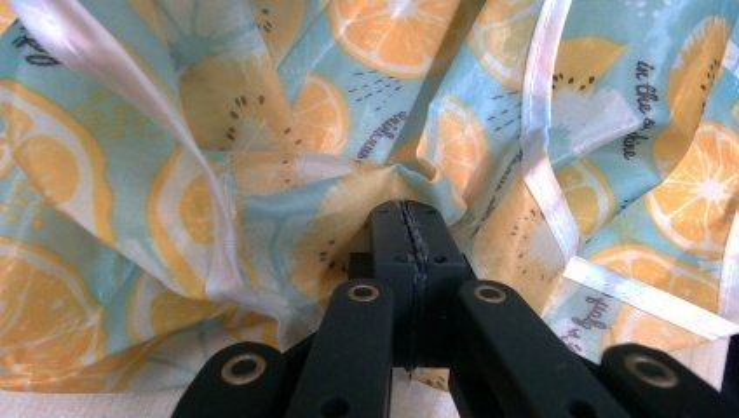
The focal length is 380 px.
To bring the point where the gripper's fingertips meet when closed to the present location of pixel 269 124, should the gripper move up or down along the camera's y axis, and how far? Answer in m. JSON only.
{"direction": "up", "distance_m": 0.032}

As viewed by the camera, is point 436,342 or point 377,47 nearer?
point 436,342

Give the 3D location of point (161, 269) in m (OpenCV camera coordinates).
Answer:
(-0.044, 0.013, 0.080)

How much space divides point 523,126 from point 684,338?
7.4 cm

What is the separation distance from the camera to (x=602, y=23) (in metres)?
0.112

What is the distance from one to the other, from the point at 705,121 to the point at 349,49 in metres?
0.131

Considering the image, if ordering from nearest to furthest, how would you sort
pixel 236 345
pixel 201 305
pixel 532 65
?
pixel 236 345 < pixel 201 305 < pixel 532 65

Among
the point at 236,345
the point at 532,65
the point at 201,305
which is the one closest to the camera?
the point at 236,345

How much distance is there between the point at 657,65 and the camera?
0.112m

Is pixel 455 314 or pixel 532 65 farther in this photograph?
pixel 532 65

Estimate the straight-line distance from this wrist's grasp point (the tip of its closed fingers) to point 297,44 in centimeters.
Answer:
6.8

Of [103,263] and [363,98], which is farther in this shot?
[363,98]

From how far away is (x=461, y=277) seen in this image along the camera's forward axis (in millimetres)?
75

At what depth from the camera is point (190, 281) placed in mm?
78

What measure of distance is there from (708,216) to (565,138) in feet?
0.203

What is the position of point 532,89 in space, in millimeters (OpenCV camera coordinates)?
(44, -33, 102)

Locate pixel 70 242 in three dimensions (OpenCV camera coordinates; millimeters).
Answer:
(-73, 8, 91)

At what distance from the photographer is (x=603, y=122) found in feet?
0.380

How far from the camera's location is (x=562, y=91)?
117 mm

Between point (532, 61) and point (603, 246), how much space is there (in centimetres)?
6.4

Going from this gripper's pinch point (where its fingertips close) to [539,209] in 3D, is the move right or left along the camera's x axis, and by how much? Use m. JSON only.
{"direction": "right", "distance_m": 0.039}

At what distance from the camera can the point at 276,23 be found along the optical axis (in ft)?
0.371

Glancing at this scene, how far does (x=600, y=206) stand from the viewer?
4.59 inches

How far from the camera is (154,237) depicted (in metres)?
0.079

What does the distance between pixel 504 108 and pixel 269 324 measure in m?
0.078

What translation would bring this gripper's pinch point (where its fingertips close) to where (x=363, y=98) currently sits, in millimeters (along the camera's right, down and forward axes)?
(-12, -43, 9)
